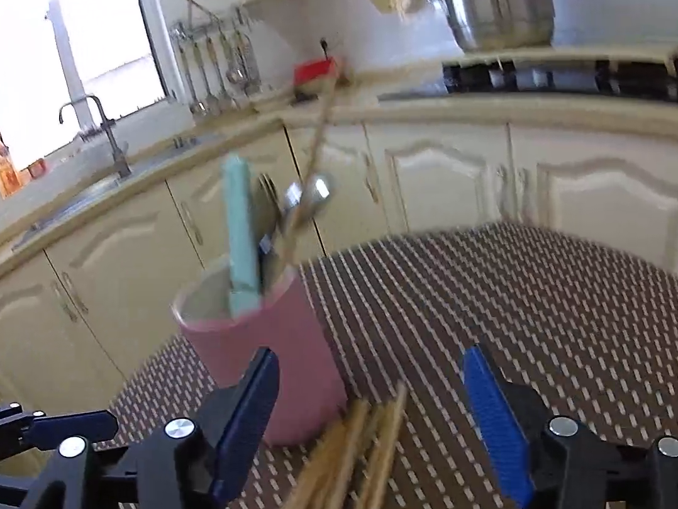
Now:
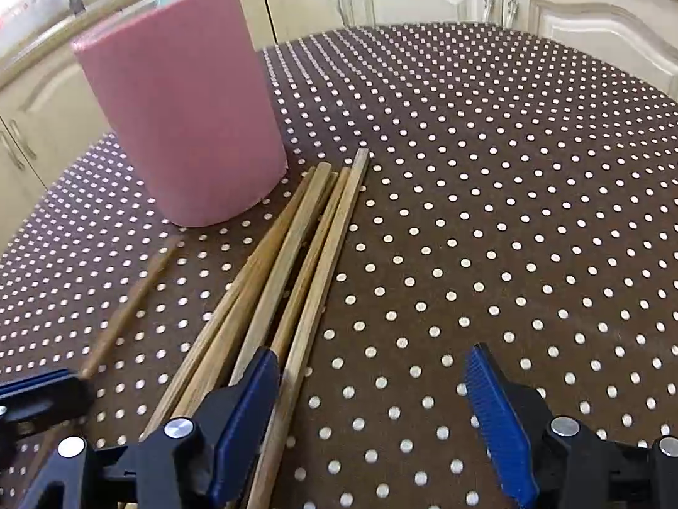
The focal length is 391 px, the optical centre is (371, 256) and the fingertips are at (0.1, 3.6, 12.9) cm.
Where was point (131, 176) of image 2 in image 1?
[205, 375]
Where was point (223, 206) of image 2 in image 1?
[288, 430]
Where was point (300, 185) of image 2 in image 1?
[357, 417]
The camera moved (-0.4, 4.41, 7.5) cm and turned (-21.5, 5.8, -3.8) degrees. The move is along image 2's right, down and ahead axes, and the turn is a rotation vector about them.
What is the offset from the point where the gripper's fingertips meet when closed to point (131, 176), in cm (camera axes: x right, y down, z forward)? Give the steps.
Match in image 1: (205, 375)
Lens distortion: too large to triangulate
Estimated depth ≈ 23.3 cm
Right of the camera ≈ -16.9 cm
Down from the camera ≈ -5.6 cm
From the fingertips = (right, down, depth) − fingertips = (-16.9, -5.6, 23.3) − (0.1, 3.6, 12.9) = (-17.0, -9.2, 10.4) cm
Is that point where the fingertips would close? no
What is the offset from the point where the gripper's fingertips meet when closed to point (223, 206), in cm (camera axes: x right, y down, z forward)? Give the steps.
Match in image 1: (288, 430)
Lens distortion: too large to triangulate
Estimated depth ≈ 18.4 cm
Right of the camera ≈ -7.4 cm
Down from the camera ≈ -2.5 cm
From the fingertips = (right, down, depth) − fingertips = (-7.4, -2.5, 18.4) − (0.1, 3.6, 12.9) = (-7.5, -6.1, 5.5) cm
Is that point where the fingertips would close? no
